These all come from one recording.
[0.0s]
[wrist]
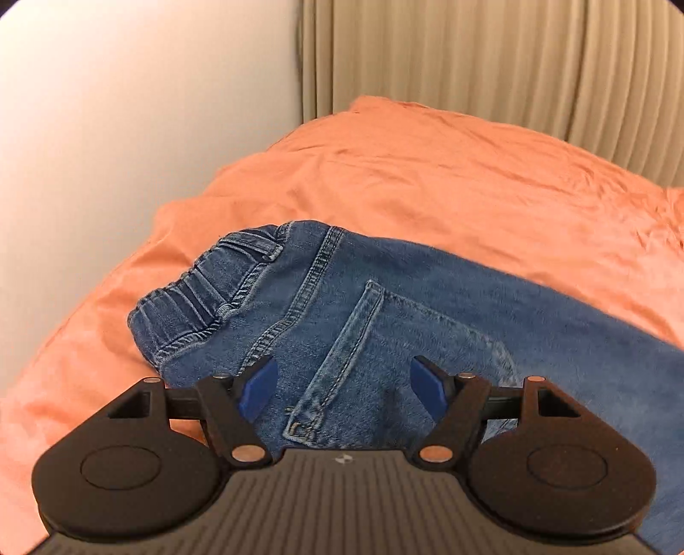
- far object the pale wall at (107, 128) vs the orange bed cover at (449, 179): the pale wall
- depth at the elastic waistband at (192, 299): 20.4 centimetres
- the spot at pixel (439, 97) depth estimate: 120.4 centimetres
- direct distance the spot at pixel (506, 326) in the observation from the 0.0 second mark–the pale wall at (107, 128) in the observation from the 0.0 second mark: 83.9 centimetres
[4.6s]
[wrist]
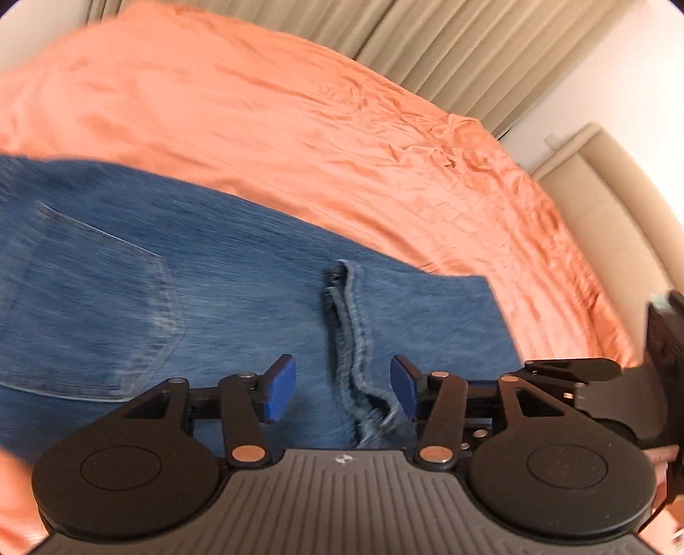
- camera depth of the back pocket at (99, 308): 12.8 centimetres
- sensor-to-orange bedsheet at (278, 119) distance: 38.6 centimetres
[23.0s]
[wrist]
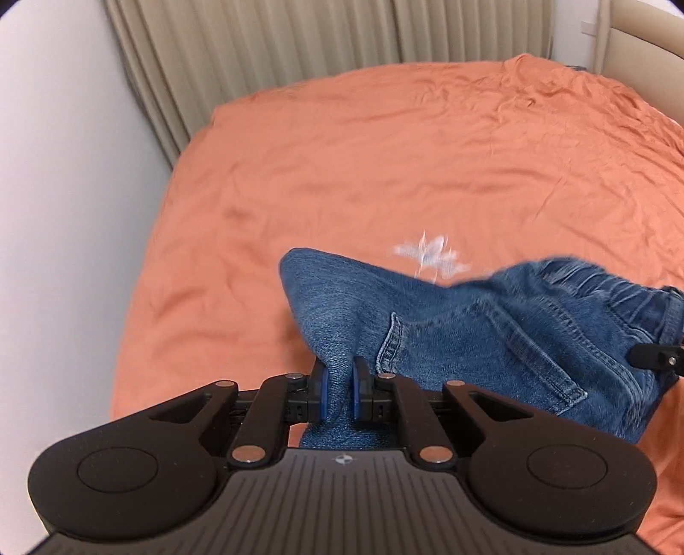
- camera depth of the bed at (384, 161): 48.6 centimetres
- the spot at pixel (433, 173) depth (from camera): 44.9 centimetres
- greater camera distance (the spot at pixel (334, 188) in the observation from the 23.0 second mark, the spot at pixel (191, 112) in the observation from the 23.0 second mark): the spot at pixel (191, 112) in the observation from the 23.0 second mark
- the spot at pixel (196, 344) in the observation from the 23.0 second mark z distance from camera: 29.1 centimetres
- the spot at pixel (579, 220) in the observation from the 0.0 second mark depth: 40.8 centimetres
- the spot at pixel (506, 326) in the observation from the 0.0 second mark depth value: 21.6 centimetres
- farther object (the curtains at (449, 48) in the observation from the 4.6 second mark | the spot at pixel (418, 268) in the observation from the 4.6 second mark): the curtains at (449, 48) in the observation from the 4.6 second mark
